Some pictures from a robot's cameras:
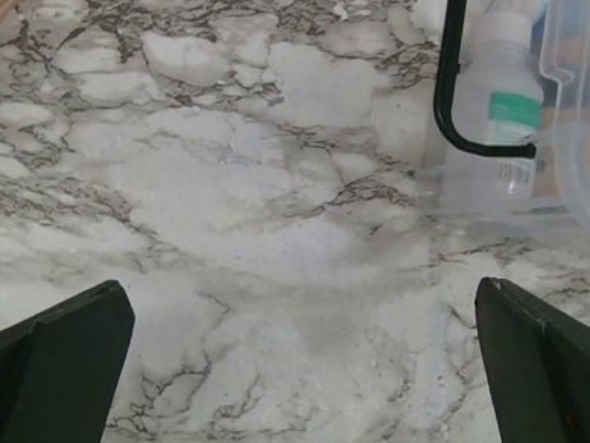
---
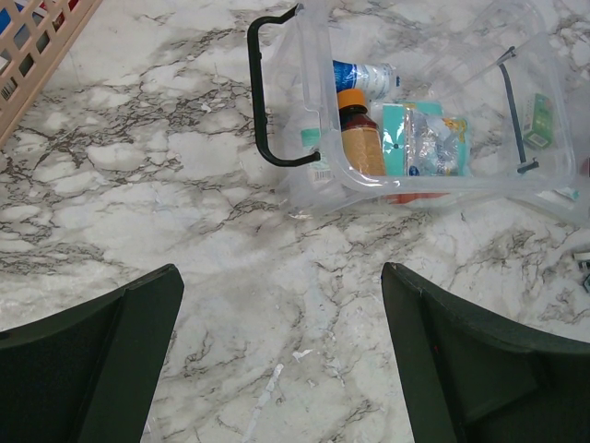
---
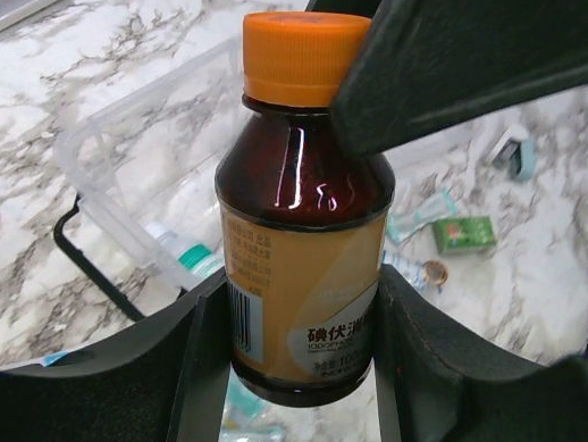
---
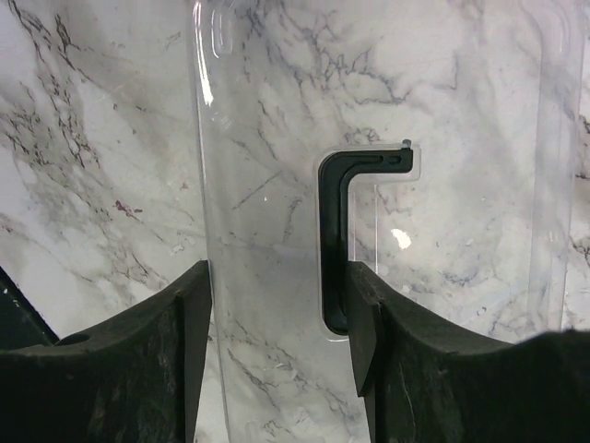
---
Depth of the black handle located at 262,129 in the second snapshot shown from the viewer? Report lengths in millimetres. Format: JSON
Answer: {"estimate_mm": 234}
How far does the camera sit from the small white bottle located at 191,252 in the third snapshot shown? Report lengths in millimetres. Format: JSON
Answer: {"estimate_mm": 361}
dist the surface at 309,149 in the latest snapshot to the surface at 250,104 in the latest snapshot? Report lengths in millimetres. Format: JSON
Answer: {"estimate_mm": 37}
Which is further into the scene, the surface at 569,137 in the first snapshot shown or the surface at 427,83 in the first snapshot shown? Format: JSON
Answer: {"estimate": "surface at 427,83 in the first snapshot shown"}
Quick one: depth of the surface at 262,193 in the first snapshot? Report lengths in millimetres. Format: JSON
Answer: {"estimate_mm": 286}
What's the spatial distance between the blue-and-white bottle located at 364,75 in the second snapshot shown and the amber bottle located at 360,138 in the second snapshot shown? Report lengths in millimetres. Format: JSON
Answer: {"estimate_mm": 70}
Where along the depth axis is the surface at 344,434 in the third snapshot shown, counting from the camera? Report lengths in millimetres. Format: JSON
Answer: {"estimate_mm": 346}
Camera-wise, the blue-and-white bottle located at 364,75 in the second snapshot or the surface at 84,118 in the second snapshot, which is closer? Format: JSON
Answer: {"estimate": "surface at 84,118 in the second snapshot"}
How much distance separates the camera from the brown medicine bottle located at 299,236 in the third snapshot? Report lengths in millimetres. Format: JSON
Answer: {"estimate_mm": 98}
